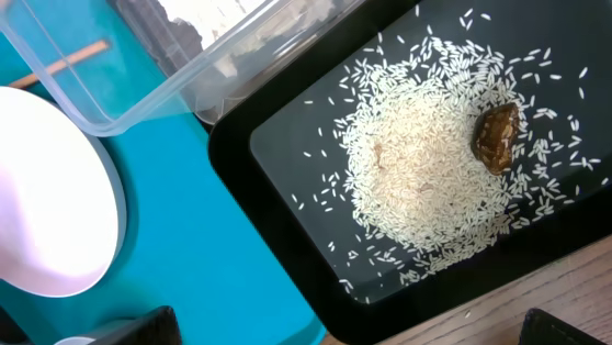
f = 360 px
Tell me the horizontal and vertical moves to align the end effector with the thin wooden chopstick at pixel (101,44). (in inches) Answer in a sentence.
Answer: Lining up the fingers on the thin wooden chopstick at pixel (101,44) means moving them 6.2 in to the left and 2.6 in up.
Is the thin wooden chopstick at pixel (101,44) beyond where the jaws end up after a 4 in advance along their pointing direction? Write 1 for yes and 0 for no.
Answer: 1
